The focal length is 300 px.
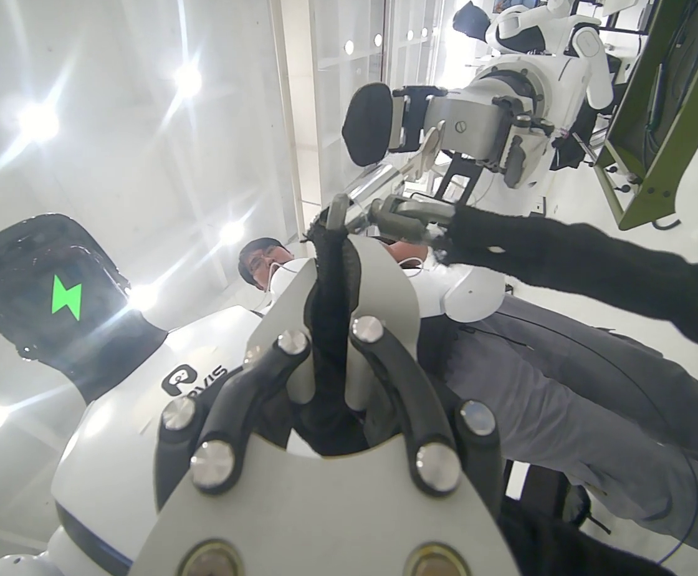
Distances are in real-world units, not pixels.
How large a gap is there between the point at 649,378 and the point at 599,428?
0.170m

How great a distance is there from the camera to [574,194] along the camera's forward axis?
3457mm

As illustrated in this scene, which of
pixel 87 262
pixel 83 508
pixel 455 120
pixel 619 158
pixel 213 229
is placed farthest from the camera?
pixel 213 229

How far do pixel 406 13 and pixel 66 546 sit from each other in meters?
8.055

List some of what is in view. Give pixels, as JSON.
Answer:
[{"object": "cylinder", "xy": [368, 187]}, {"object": "wooden utensils", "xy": [422, 153]}]

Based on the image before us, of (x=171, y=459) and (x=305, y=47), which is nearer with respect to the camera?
(x=171, y=459)

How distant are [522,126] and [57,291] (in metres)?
0.520

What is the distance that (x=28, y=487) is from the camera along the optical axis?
295.9 cm

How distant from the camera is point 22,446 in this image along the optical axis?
2.875m

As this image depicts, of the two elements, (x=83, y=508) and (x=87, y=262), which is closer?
(x=83, y=508)

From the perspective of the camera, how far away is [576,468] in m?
0.683

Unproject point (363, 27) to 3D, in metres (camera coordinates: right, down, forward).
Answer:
(0.300, -5.018, 5.265)

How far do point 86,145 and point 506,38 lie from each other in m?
4.092

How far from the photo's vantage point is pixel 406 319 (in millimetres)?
102

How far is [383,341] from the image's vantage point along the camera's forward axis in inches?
3.38

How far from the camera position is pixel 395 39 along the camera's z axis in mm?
5744

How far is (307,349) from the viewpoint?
0.284ft

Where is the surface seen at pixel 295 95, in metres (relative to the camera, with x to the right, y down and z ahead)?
(-0.904, -3.282, 4.784)
